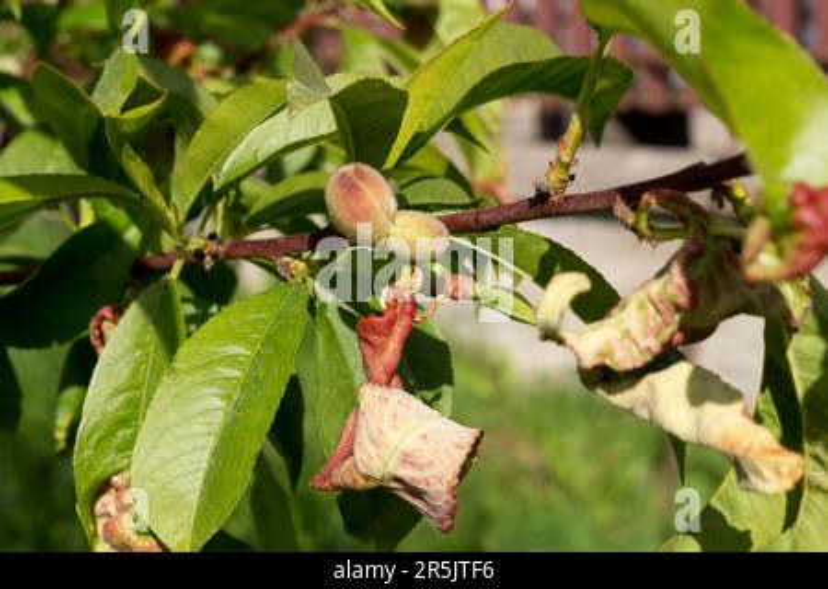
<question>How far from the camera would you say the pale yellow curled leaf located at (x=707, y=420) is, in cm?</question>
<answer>49.4</answer>
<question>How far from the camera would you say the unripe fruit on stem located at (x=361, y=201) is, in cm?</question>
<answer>55.4</answer>
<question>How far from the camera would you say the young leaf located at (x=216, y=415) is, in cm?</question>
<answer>58.4</answer>
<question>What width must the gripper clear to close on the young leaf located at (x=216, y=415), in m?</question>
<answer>0.036</answer>
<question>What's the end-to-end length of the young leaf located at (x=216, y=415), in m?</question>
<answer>0.086</answer>
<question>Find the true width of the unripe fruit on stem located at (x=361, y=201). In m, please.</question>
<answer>0.020</answer>
